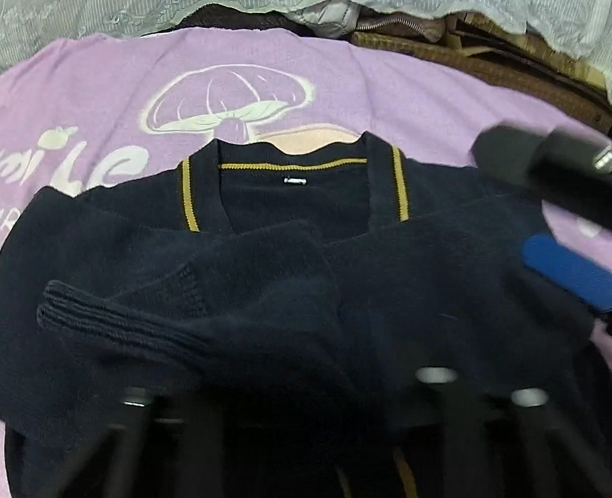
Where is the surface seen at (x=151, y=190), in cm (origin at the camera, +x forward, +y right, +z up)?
(17.6, -9.6, 3.5)

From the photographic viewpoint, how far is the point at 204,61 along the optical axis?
29.7 centimetres

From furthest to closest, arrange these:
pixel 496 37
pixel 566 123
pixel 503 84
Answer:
pixel 503 84, pixel 496 37, pixel 566 123

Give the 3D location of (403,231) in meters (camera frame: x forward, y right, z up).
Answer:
(0.164, 0.053, 0.009)

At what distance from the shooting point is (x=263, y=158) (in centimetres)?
20.7

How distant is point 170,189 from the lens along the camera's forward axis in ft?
0.59

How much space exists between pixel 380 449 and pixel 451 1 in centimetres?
57.2

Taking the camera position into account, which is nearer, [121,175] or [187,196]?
[187,196]

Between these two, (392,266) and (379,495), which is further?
(392,266)

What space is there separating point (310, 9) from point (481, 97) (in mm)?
323

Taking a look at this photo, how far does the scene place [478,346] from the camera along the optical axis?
13.0 cm

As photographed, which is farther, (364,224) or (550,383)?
(364,224)

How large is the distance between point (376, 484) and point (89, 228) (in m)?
0.18

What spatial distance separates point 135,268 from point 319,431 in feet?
0.36

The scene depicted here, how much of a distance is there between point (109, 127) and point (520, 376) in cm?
34.3

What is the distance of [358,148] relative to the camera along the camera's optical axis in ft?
0.72

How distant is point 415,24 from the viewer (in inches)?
15.90

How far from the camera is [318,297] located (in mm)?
130

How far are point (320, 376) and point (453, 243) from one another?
0.11 meters

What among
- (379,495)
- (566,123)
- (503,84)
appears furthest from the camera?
(503,84)

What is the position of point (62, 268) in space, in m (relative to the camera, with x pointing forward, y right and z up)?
(0.127, -0.127, -0.011)

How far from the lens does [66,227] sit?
137 millimetres

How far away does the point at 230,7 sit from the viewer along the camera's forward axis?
40.4 cm
